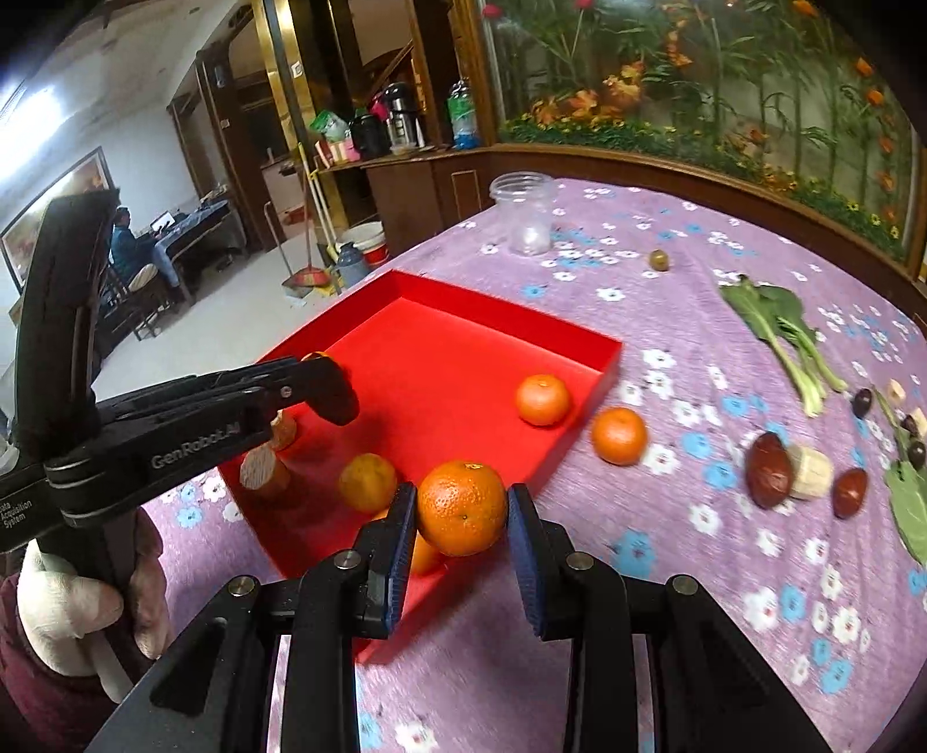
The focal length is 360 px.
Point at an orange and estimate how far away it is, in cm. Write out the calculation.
Position in the image: (462, 497)
Opposite edges: (417, 508), (506, 508)
Span in pixels = 506 - 417 = 89 px
Real span ≈ 2.8 cm
Distance from the camera = focal length * real span / span in pixels = 360 * 2.8 / 89 = 11.3 cm
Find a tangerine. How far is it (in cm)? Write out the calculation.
Position in the image: (542, 398)
Opposite edges: (515, 400), (571, 400)
Span in pixels = 571 - 515 = 56 px
Real span ≈ 3.3 cm
Distance from the camera = focal length * real span / span in pixels = 360 * 3.3 / 56 = 21.2 cm
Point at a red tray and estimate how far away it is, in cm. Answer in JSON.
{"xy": [435, 359], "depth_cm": 27.5}
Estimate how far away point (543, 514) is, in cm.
17.9
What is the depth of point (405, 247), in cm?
166.1
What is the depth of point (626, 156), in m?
0.889
